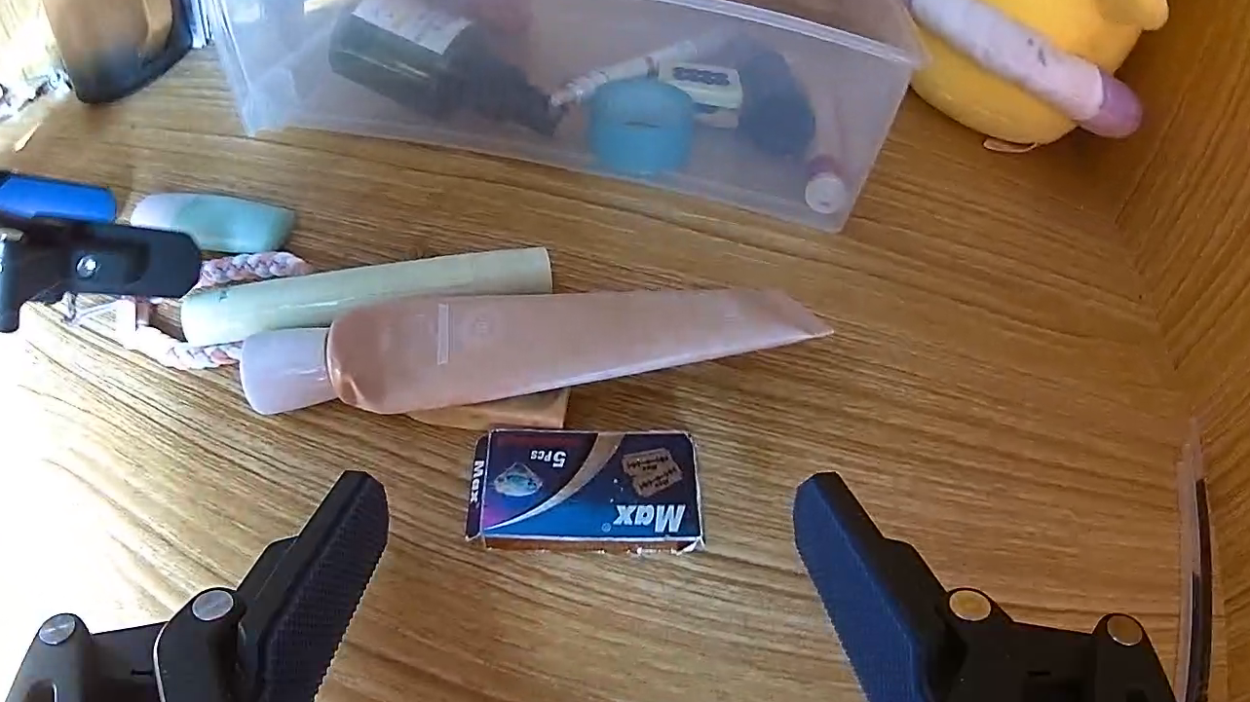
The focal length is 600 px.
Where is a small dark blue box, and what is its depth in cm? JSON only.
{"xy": [585, 489], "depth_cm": 12.9}
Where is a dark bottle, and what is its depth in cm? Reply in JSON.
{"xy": [424, 70], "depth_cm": 19.2}
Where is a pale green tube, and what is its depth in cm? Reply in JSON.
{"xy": [365, 294], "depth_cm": 14.9}
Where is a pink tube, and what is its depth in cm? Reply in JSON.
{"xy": [531, 352], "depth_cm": 13.9}
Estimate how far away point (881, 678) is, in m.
0.07
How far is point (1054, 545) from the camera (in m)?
0.12
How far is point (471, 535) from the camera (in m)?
0.12
